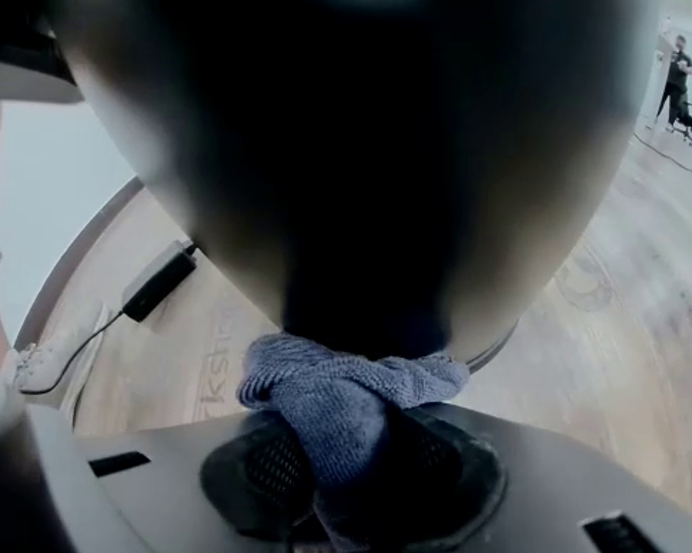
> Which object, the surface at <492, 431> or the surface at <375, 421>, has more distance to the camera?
The surface at <375, 421>.
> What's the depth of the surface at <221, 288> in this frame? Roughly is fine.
~23 cm.
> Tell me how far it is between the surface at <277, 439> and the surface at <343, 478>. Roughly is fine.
~3 cm.
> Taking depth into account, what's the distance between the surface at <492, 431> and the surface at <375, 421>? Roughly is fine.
~4 cm.
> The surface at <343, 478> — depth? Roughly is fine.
~7 cm.
